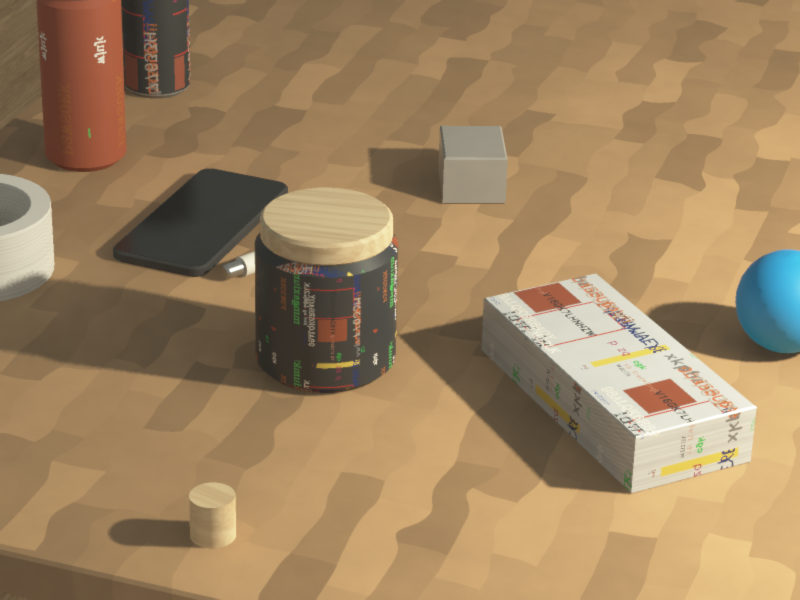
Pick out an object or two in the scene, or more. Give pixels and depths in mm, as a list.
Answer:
- box (618, 382): 1387 mm
- cylinder (212, 515): 1284 mm

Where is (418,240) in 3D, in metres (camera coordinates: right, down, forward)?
(0.013, -0.042, 1.633)

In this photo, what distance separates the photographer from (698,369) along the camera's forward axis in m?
1.40

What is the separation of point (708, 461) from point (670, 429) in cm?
4.2

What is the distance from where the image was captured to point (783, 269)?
1.47 meters

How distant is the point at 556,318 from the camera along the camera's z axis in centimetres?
145.6

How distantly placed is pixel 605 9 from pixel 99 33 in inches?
21.44

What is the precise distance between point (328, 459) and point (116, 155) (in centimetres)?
43.2

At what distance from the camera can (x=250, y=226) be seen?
1634 mm

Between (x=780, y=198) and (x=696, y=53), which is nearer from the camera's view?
(x=780, y=198)

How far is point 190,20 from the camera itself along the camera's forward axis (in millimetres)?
1990

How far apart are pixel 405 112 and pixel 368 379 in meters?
0.43

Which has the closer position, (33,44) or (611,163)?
(611,163)

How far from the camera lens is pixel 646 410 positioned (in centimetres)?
135.9

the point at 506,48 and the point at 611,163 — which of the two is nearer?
the point at 611,163

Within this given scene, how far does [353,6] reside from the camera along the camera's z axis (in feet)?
6.65

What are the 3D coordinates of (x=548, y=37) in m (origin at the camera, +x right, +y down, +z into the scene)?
(0.127, -0.224, 1.974)

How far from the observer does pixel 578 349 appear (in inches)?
55.96
